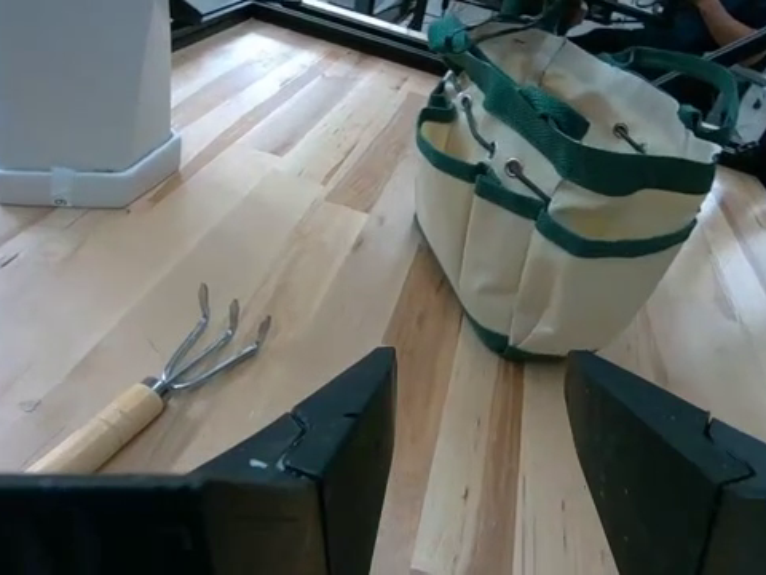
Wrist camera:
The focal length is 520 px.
Would a gripper nudging the bag at (565, 176) straight to the image's closest side edge push it right or left?
right
To spot the wooden tool handle at (90, 446) near the beginning of an edge-to-edge sweep of the photo, should the sweep begin at the left or right edge?
left
If the left and right halves of the photo were swapped, would the wooden tool handle at (90, 446) end up in the left half?
no
